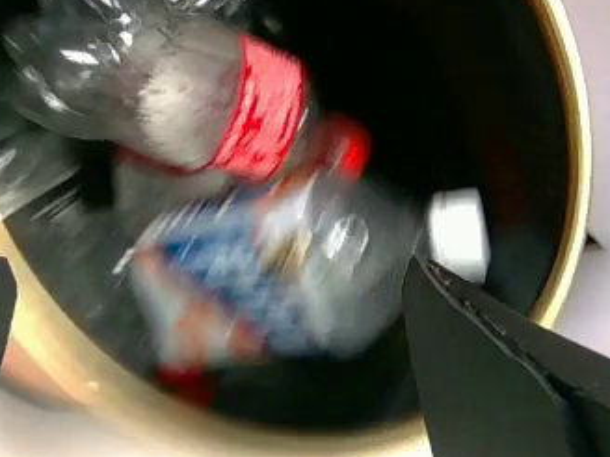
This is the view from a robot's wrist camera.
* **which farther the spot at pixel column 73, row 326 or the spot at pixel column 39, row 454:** The spot at pixel column 39, row 454
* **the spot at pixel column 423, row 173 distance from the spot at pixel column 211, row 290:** 11.9 cm
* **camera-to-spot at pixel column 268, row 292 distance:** 26.8 cm
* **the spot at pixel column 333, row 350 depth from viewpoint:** 27.4 cm
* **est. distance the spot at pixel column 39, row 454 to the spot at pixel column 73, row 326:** 26.8 cm
